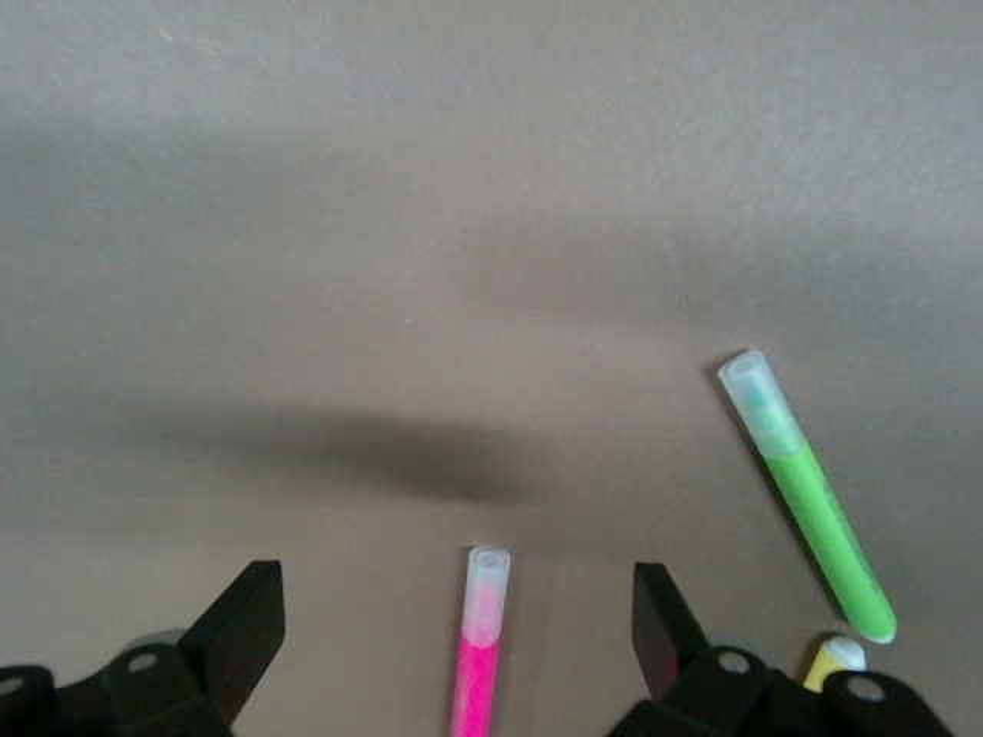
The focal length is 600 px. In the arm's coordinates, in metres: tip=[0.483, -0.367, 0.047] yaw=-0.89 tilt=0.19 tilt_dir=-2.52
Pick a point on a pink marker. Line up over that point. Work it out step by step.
Pink marker: at (486, 561)
Where the gripper would land: (469, 502)
Error right in the image ≈ 0.006 m
Error up in the image ≈ -0.024 m
Image right, in the arm's axes = (cos(yaw), sin(yaw)) = (cos(-0.89), sin(-0.89)) = (0.629, -0.777)
Image up, in the arm's axes = (-sin(yaw), cos(yaw)) = (0.777, 0.629)
Move = error right × image right + error up × image up = 0.006 × (0.629, -0.777) + (-0.024) × (0.777, 0.629) = (-0.015, -0.020) m
Goal = tip + move = (0.483, -0.367) + (-0.015, -0.020) = (0.468, -0.387) m
Length of the move = √((-0.015)² + (-0.020)²) = 0.025 m
Lined up to begin with (within 0.02 m)? 0.025 ≥ 0.02, so no
